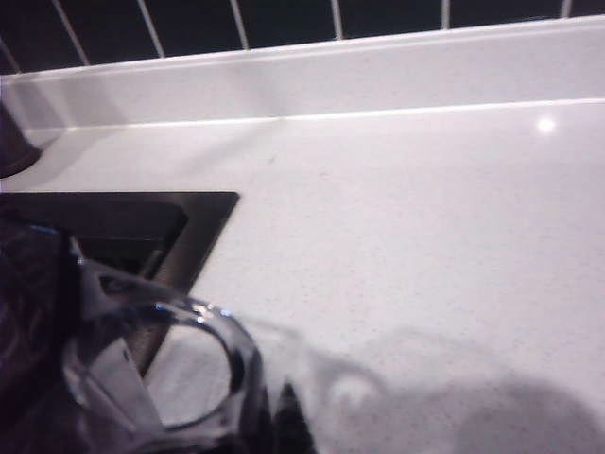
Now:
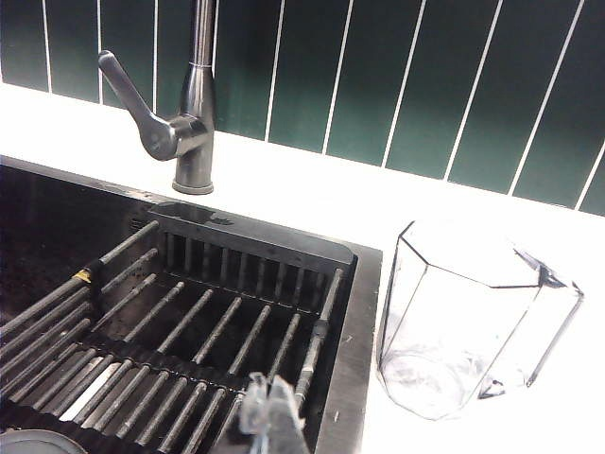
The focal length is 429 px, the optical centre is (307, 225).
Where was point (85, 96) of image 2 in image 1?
out of view
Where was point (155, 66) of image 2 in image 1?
out of view
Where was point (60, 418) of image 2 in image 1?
out of view
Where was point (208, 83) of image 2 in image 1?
out of view
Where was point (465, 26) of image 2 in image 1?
out of view
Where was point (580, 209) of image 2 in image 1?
[567, 16]
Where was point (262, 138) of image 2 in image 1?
[80, 62]
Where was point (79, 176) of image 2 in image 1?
out of view
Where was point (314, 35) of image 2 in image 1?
out of view
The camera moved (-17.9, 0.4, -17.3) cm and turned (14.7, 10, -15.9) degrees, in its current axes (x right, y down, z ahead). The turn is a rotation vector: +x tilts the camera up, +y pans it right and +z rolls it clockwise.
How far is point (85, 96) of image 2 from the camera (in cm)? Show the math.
Same point in image 1: out of view, so can't triangulate
Depth by eye ~ 58.5 cm
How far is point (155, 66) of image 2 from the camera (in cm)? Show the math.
Same point in image 1: out of view, so can't triangulate
Depth by eye ~ 54.7 cm
